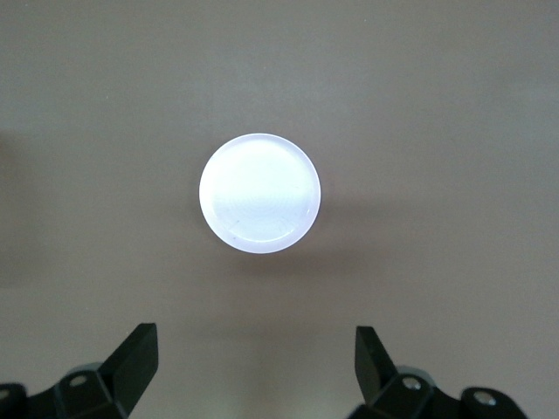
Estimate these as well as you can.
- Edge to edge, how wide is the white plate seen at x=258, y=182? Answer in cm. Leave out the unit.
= 18.4
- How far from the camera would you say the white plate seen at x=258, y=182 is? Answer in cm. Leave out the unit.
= 52.4
